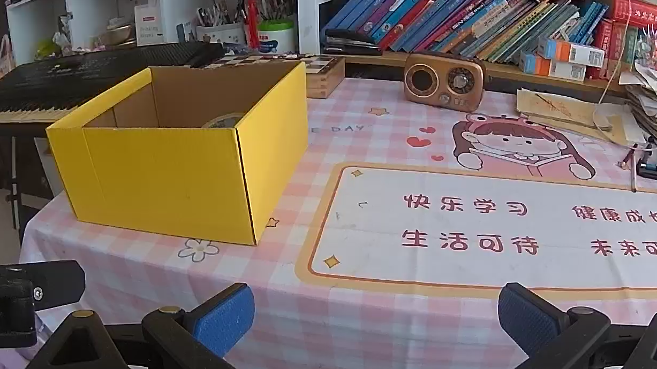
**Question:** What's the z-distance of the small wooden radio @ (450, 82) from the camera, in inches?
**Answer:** ~25.5 inches

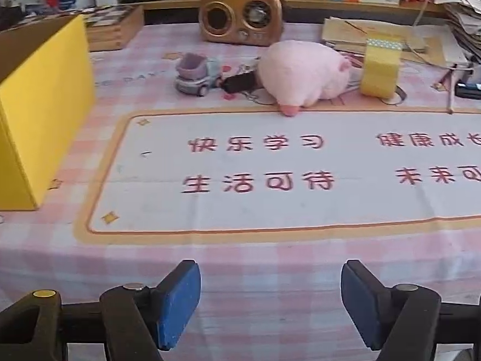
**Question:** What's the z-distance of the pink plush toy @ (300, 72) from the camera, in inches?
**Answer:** ~17.4 inches

